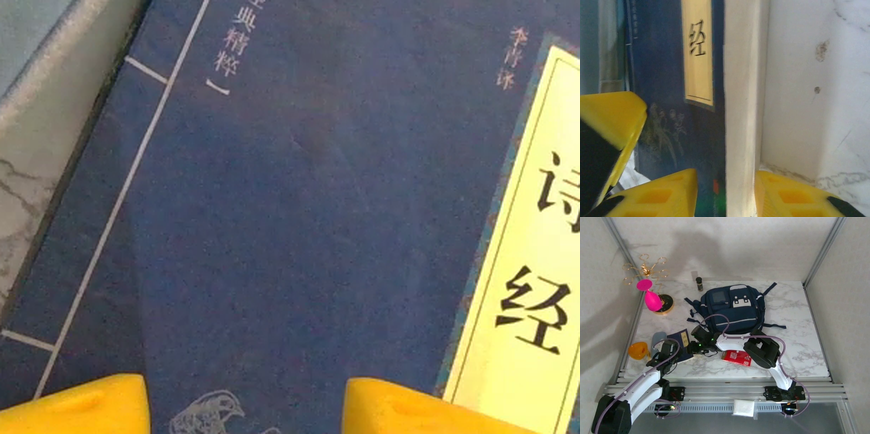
Q: I need to know: is the navy cover at <327, 223> over 20 centimeters from the camera? Return a boolean.
A: False
Q: depth check: the point at <59, 54> beyond the point at <226, 298>? Return a boolean.
A: False
Q: Depth reading at the point at <79, 102>, in cm?
A: Around 9.7 centimeters
Q: Between the navy cover at <327, 223> and the point at <441, 326>, how far is it, in cm?
A: Around 3.4 centimeters
Q: Depth ordering question: the point at <491, 64> in front of the point at <305, 210> relative to the camera? Return a boolean.
A: False
